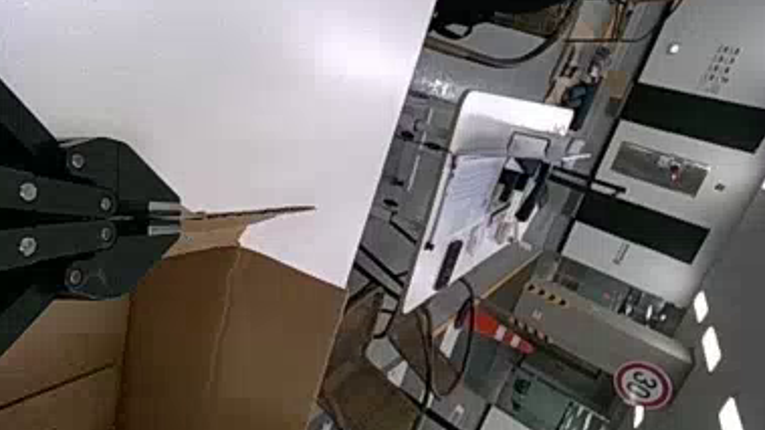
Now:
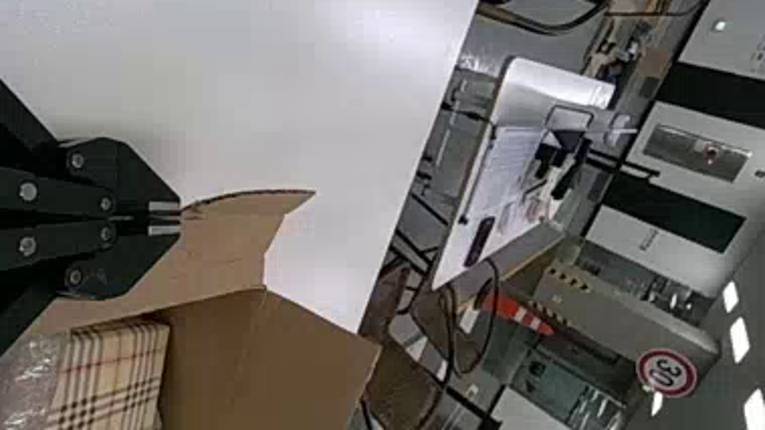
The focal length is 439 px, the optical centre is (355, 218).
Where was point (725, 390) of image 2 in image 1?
[701, 400]
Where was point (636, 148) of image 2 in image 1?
[604, 165]
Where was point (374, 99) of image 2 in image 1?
[322, 145]
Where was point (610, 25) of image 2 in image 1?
[571, 50]
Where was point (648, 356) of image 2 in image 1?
[625, 369]
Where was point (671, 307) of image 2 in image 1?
[646, 319]
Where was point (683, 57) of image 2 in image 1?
[642, 78]
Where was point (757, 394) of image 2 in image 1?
[731, 402]
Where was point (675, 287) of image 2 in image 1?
[649, 299]
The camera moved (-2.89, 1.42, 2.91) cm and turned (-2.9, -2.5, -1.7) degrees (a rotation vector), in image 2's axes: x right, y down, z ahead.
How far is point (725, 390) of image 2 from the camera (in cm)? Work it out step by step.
Same point in image 1: (701, 400)
Lens distortion: small
With the camera's turn undone = (701, 400) rotated by (2.9, 2.5, 1.7) degrees = (720, 391)
Shift in x = 720 − 725 = -5 px, too small to triangulate
Estimated depth ≈ 522.0 cm
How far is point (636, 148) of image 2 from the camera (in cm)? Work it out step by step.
Same point in image 1: (604, 165)
Lens distortion: small
With the camera's turn undone = (604, 165) rotated by (2.9, 2.5, 1.7) degrees = (634, 149)
Shift in x = 634 − 636 = -2 px, too small to triangulate
Estimated depth ≈ 835.4 cm
